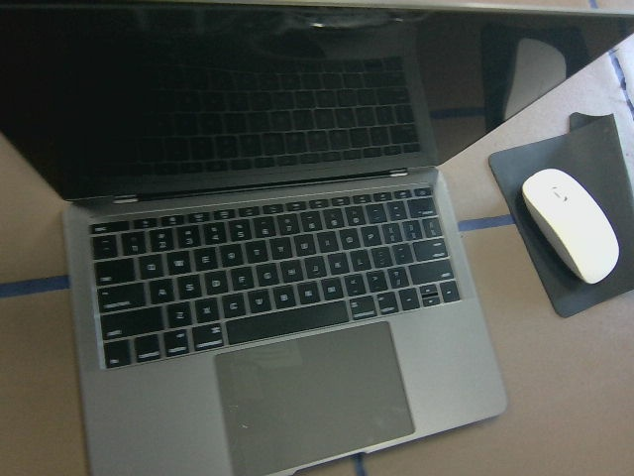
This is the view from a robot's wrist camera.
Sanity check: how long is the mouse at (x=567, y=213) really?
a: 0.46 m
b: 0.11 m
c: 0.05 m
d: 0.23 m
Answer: b
